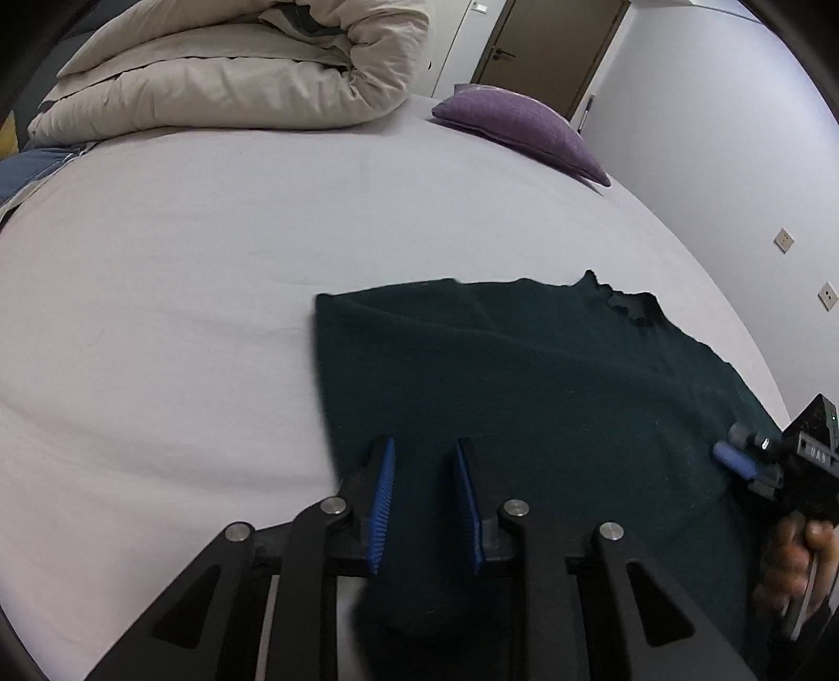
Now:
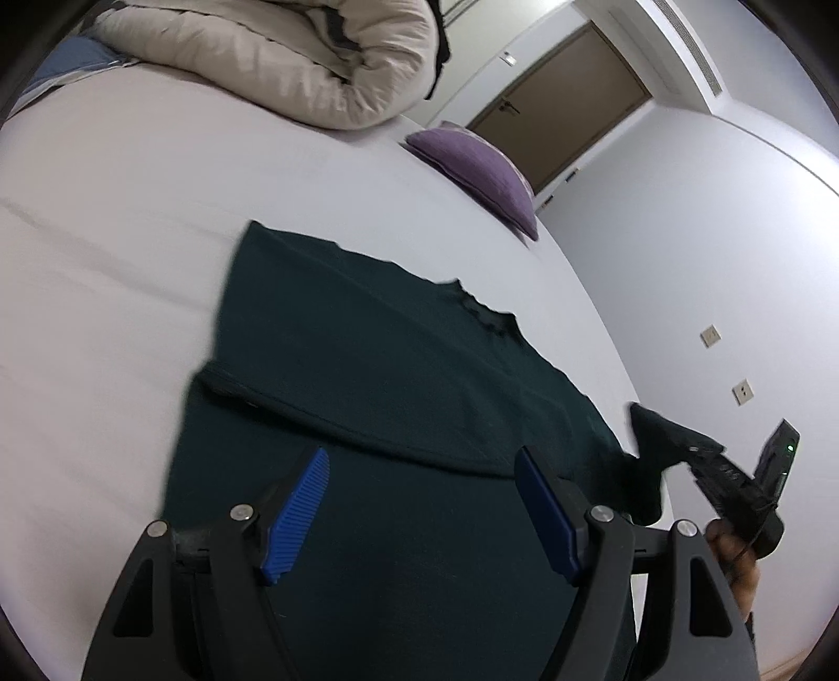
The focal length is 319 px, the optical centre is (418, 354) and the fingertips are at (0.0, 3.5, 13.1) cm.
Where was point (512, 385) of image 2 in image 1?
[683, 391]
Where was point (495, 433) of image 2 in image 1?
[692, 471]
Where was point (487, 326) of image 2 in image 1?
[637, 321]
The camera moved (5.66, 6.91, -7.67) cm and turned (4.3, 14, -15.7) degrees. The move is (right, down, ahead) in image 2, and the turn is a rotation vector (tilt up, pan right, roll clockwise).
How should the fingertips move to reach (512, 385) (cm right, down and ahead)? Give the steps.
Same point in image 1: (683, 391)
Lens distortion: too large to triangulate
Estimated depth ≈ 32.1 cm
Right of the camera ≈ 9.7 cm
Down from the camera ≈ 3.2 cm
From the fingertips = (right, down, depth) − fingertips = (9.7, 3.2, 32.1) − (0.0, 3.5, 13.1) = (9.7, -0.3, 19.0) cm
Between the fingers? no
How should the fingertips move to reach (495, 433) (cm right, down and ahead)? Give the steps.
Same point in image 1: (692, 471)
Lens distortion: too large to triangulate
Estimated depth ≈ 25.8 cm
Right of the camera ≈ 6.5 cm
Down from the camera ≈ 6.7 cm
From the fingertips = (right, down, depth) − fingertips = (6.5, 6.7, 25.8) − (0.0, 3.5, 13.1) = (6.5, 3.2, 12.7) cm
Between the fingers? no
